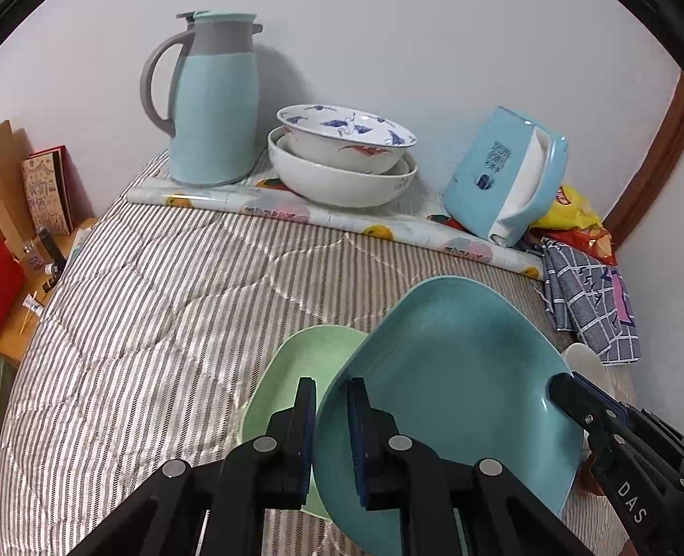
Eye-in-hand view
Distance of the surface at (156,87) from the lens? 35 cm
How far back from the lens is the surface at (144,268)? 26 cm
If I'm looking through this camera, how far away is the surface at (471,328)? 15 cm
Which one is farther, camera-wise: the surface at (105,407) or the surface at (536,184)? the surface at (536,184)
